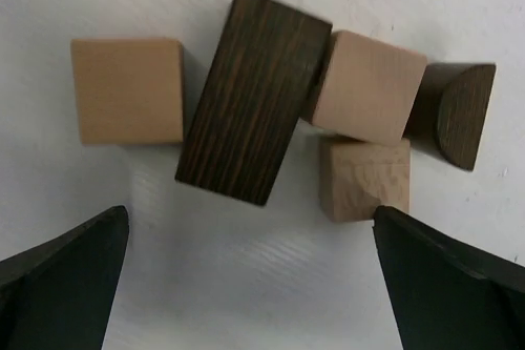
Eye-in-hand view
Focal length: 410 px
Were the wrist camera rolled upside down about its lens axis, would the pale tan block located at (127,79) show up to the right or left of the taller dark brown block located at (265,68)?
Right
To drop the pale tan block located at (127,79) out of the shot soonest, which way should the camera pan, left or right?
Right
